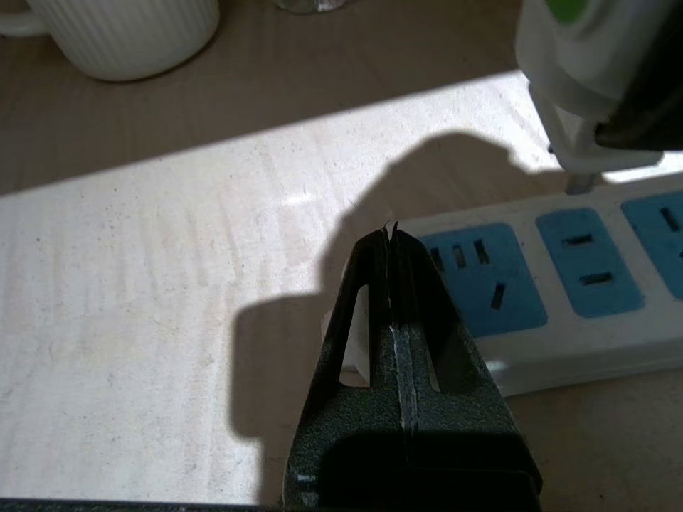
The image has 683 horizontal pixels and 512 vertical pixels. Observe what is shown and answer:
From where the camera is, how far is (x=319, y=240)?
0.191 meters

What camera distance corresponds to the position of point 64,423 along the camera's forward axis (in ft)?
0.537

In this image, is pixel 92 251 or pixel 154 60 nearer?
pixel 92 251

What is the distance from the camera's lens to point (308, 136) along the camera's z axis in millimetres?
226

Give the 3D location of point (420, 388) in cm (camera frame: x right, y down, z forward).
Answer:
(1.4, 2.3, 7.9)

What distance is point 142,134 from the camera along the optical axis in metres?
0.245

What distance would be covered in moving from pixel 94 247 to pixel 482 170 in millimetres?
175

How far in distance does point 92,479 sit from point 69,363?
47mm

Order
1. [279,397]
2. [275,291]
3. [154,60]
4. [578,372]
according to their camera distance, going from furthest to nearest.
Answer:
[154,60]
[275,291]
[279,397]
[578,372]

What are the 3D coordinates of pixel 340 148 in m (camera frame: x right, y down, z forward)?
(-0.001, -0.051, 0.219)

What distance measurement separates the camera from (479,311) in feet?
0.430

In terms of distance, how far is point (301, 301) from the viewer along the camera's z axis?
0.577ft

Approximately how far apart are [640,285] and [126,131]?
24.4 centimetres

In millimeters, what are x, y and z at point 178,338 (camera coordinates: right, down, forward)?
(-62, 31, 175)

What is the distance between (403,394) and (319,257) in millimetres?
111

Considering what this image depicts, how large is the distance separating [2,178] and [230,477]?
0.666 ft

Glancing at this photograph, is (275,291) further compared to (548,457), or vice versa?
(275,291)

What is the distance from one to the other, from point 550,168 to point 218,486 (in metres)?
0.176

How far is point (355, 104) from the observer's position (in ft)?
0.772

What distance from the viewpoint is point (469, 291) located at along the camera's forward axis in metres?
0.135

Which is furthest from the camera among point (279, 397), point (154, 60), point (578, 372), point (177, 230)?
point (154, 60)

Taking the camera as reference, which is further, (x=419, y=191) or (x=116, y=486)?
(x=419, y=191)

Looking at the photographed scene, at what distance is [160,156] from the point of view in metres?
0.233
